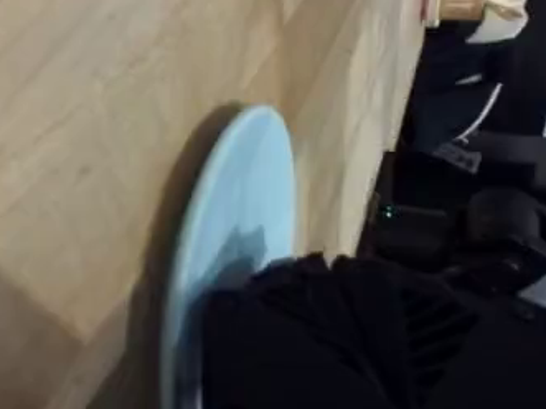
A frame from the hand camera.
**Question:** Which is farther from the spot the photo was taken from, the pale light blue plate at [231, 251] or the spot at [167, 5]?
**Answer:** The pale light blue plate at [231, 251].

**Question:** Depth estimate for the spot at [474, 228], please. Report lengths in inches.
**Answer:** 21.8 inches.

